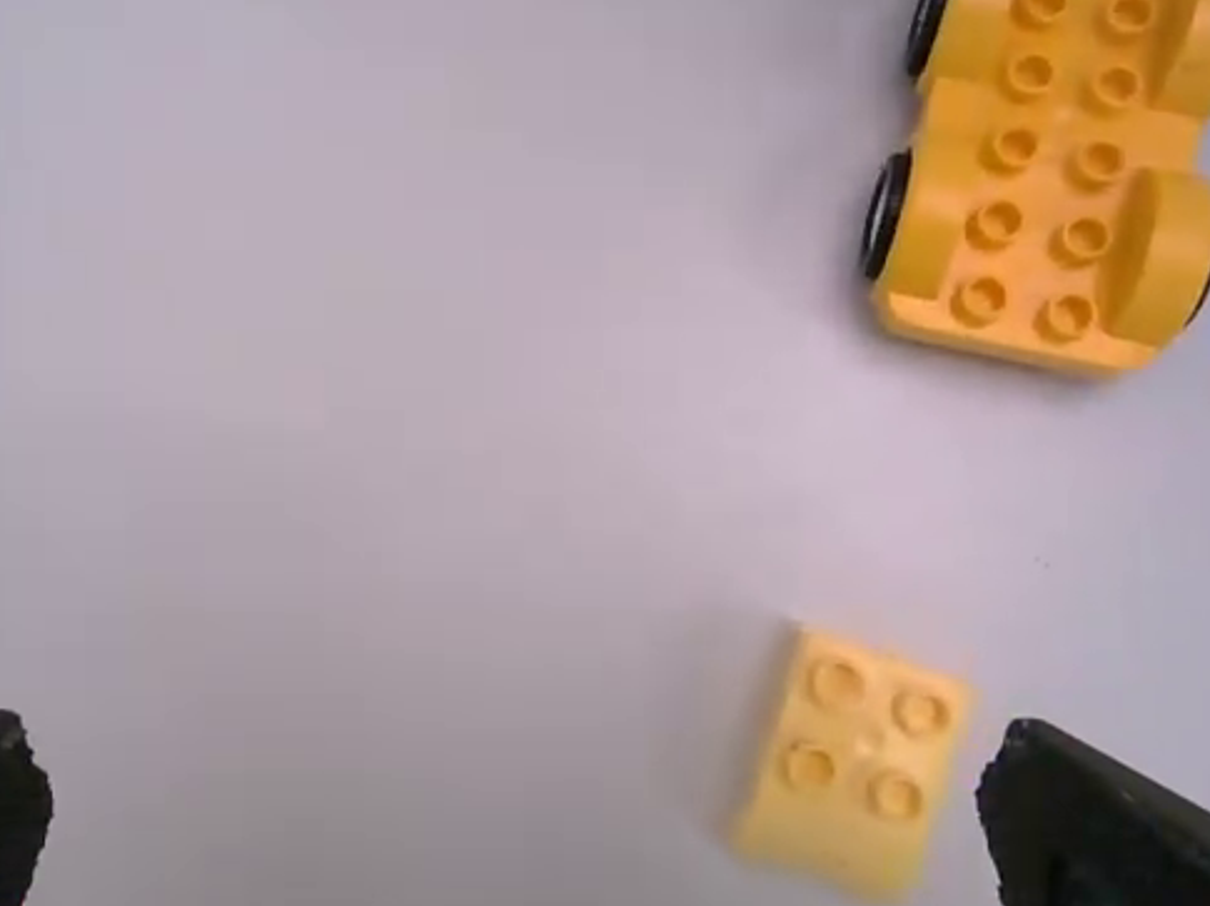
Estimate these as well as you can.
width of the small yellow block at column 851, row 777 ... 3.2cm
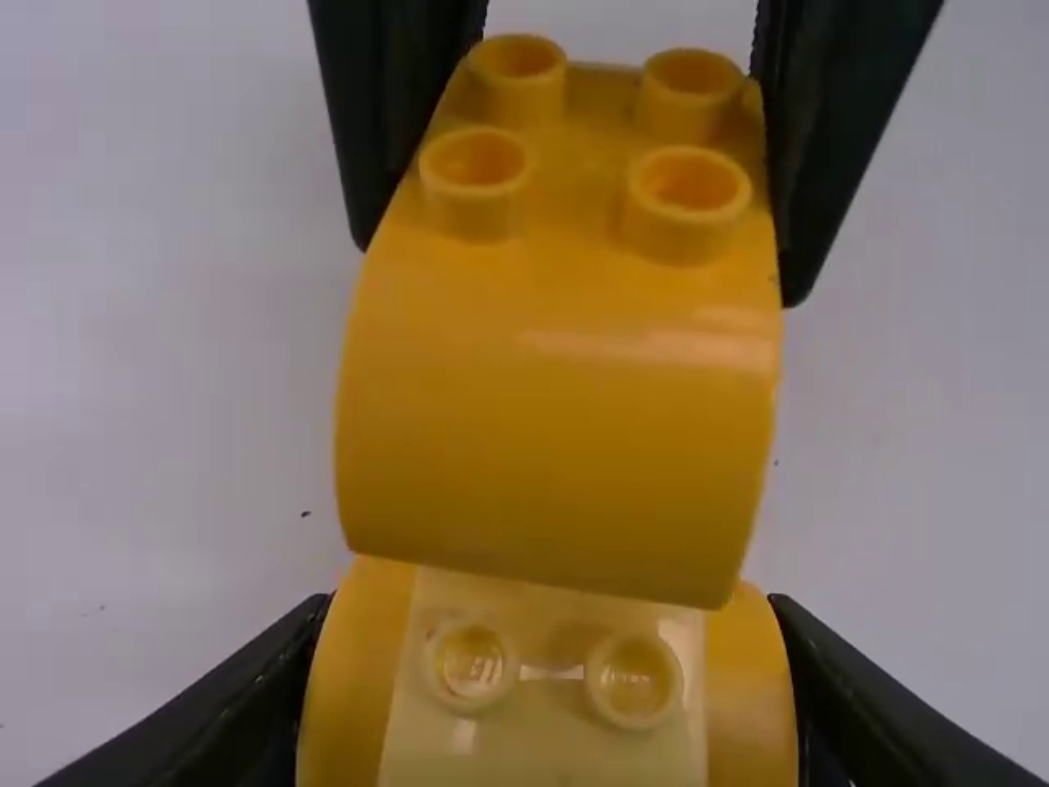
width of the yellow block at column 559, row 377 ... 3.2cm
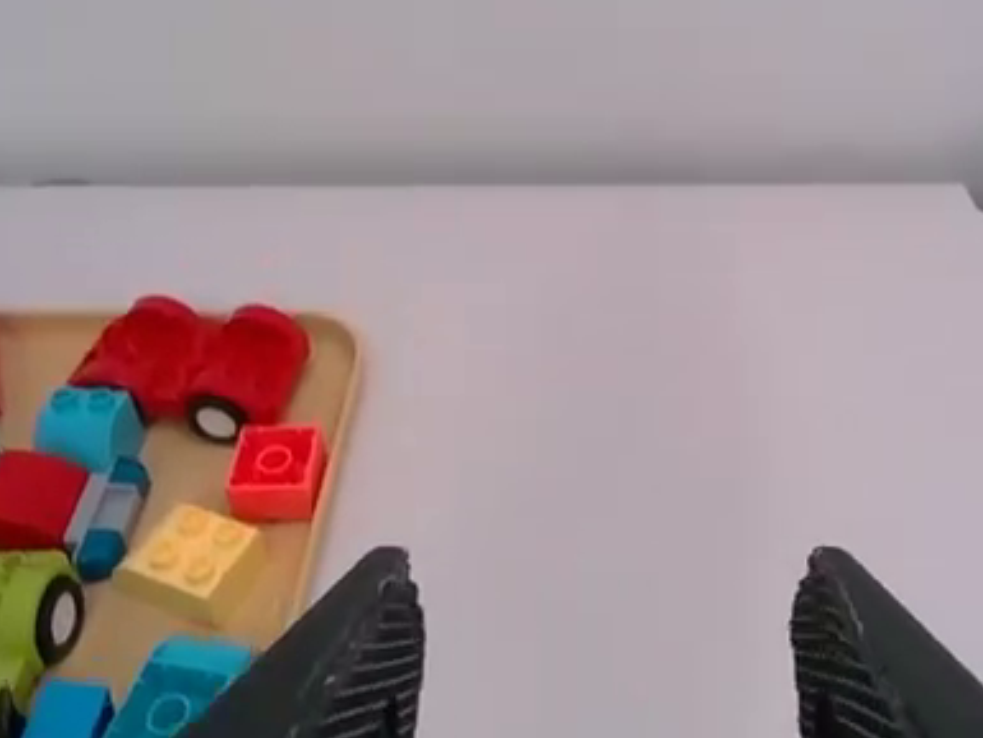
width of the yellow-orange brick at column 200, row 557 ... 4.2cm
